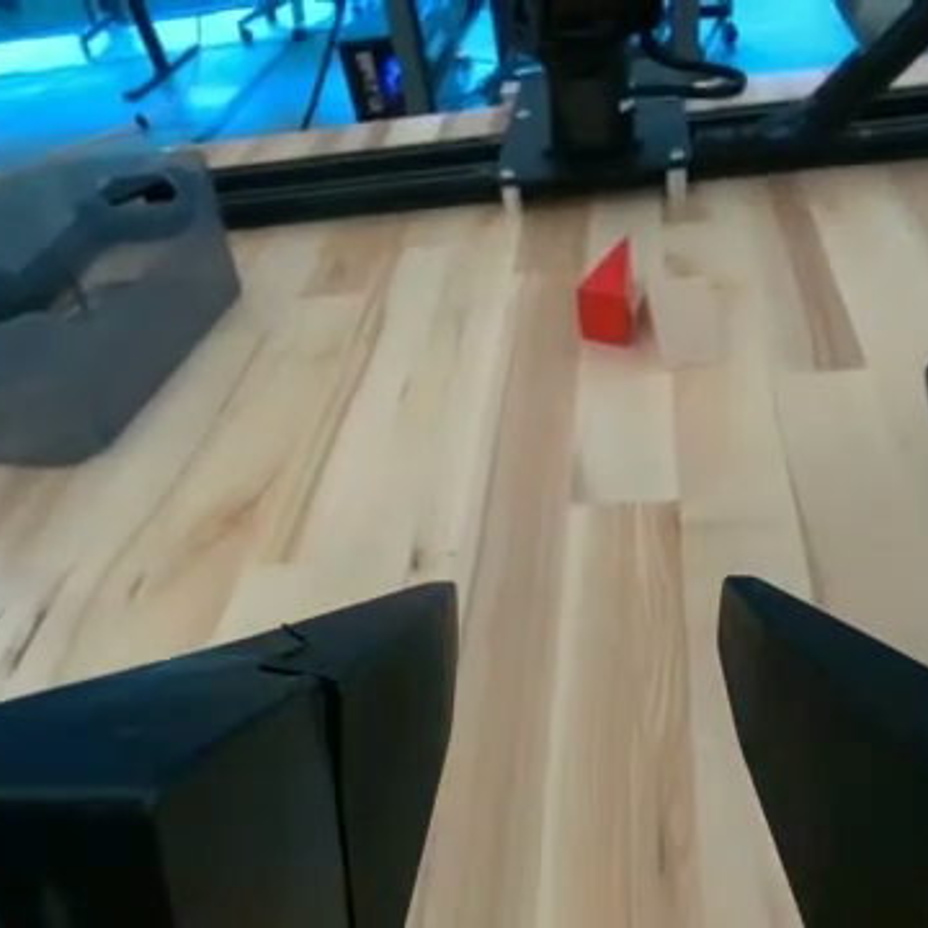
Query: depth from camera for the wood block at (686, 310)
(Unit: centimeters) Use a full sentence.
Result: Measured from the camera, the wood block at (686, 310) is 43.1 centimeters away.
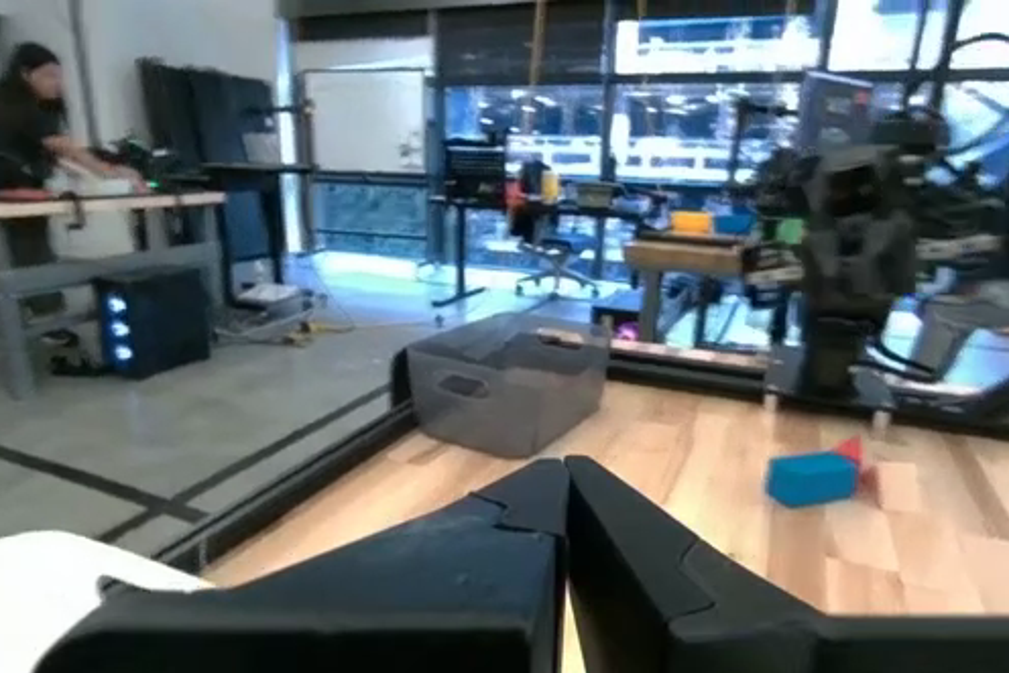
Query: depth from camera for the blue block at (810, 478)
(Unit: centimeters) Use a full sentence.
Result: Measured from the camera, the blue block at (810, 478) is 51.1 centimeters away.
